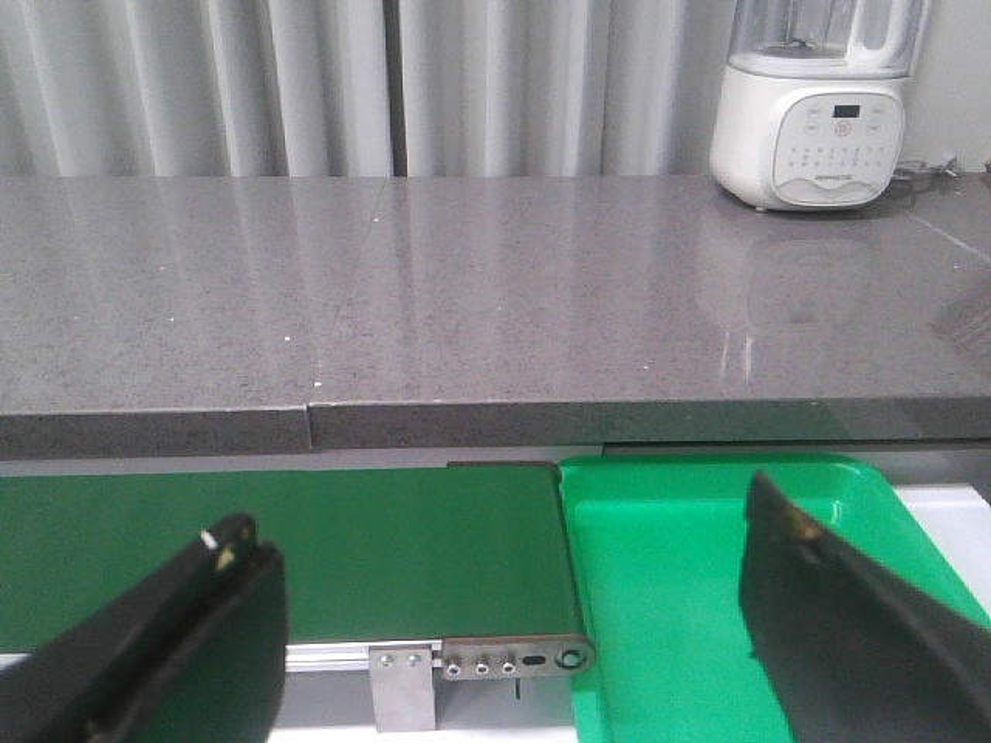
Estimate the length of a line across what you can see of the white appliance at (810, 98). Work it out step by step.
Physical size ≈ 21.2 cm
Edges: (723, 83), (903, 114)
Size in the image = √((903 - 723)² + (114 - 83)²) = 183 px
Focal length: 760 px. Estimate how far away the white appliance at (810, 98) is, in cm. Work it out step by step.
Depth = focal length · physical size / size in the image = 760 · 21.2 / 183 = 88.0 cm
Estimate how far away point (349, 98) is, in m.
1.09
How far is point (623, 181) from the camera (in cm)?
112.7
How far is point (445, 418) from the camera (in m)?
0.58
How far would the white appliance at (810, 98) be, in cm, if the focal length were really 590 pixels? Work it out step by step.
Depth = focal length · physical size / size in the image = 590 · 21.2 / 183 = 68.3 cm
